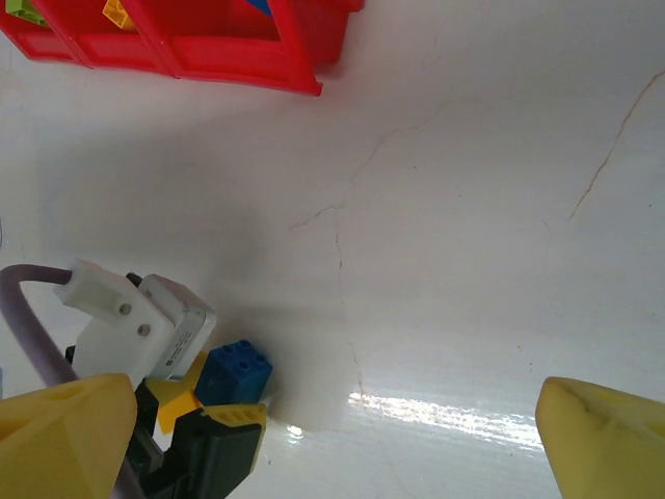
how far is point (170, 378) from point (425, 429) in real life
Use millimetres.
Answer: 142
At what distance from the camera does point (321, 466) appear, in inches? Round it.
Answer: 10
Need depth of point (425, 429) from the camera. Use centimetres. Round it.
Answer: 22
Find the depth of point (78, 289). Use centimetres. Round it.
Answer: 19
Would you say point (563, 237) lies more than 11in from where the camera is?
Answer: nope
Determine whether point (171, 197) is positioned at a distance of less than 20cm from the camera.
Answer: nope
